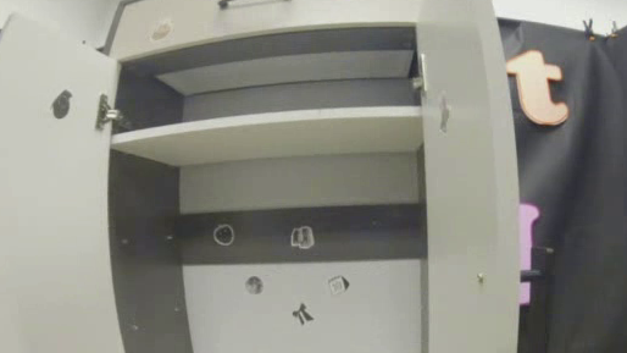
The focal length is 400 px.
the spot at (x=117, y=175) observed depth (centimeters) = 57.3
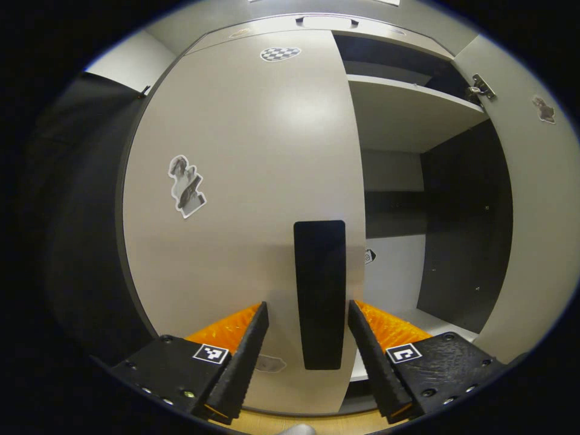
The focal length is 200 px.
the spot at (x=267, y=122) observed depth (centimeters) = 15.3
